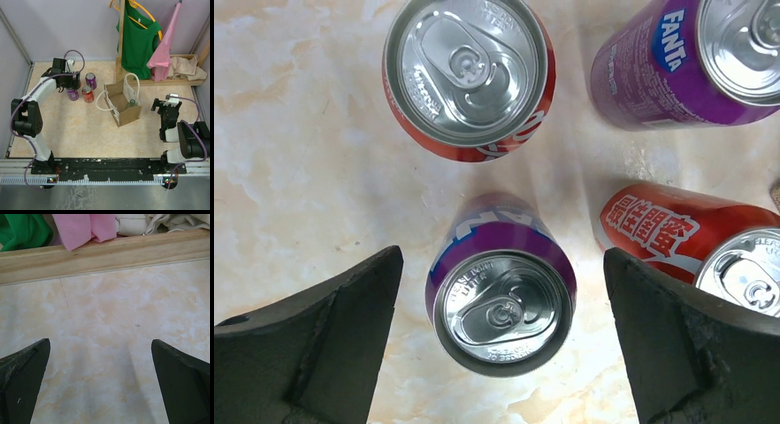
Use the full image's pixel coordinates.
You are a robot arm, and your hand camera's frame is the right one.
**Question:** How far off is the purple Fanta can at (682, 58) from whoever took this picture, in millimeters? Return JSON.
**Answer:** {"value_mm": 123}

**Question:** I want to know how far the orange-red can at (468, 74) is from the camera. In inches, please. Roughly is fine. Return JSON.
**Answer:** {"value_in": 4}

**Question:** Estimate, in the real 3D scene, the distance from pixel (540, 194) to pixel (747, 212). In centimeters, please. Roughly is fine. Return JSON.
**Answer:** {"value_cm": 13}

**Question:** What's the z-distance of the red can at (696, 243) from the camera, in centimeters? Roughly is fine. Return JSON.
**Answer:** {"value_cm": 14}

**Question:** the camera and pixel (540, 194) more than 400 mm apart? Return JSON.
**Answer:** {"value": false}

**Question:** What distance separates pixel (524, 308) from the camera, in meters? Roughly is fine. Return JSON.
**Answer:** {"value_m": 0.13}

